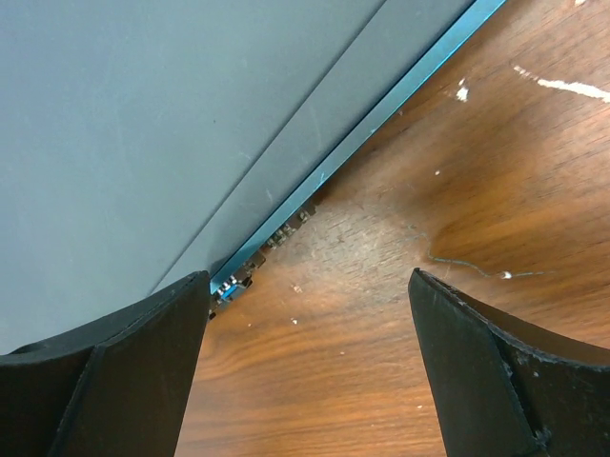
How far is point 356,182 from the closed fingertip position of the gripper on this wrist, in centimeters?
4.5

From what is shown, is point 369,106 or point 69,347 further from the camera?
point 369,106

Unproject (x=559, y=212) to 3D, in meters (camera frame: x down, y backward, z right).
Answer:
(-0.008, -0.132, 0.088)

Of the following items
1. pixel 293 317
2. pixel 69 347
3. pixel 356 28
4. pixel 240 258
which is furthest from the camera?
pixel 293 317

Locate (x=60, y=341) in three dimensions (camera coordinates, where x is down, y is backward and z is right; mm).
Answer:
(23, -79, -54)

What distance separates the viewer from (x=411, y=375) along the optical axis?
0.613ft

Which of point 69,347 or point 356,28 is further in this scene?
point 356,28

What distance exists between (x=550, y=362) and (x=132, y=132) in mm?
145

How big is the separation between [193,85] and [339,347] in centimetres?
14.4

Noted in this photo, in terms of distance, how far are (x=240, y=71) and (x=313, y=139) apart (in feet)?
0.099

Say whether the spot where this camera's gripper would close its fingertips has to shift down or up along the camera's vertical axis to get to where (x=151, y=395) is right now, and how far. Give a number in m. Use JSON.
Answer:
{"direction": "down", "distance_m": 0.024}

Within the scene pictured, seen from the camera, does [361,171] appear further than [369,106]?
Yes

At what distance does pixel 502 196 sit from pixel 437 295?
0.049m

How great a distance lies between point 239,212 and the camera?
0.439ft

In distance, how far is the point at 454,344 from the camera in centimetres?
10.4

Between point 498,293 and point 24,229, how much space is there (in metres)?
0.234

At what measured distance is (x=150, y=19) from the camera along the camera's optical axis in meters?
0.117

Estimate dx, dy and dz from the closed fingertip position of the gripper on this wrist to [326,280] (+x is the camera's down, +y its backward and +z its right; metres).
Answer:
(0.005, -0.035, 0.008)

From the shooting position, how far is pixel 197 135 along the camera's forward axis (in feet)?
0.419

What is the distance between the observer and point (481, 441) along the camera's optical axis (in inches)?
3.45

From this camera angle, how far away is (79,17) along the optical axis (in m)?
0.128

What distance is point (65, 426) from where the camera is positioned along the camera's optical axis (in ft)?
0.209

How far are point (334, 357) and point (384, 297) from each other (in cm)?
5.2

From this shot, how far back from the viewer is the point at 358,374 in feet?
0.658

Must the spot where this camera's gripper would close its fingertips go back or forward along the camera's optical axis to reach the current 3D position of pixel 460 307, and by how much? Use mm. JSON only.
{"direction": "back", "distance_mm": 47}

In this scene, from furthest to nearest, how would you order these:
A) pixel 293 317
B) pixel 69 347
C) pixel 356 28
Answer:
pixel 293 317
pixel 356 28
pixel 69 347

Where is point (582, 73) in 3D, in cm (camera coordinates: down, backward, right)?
(-4.9, -11.4, 8.3)
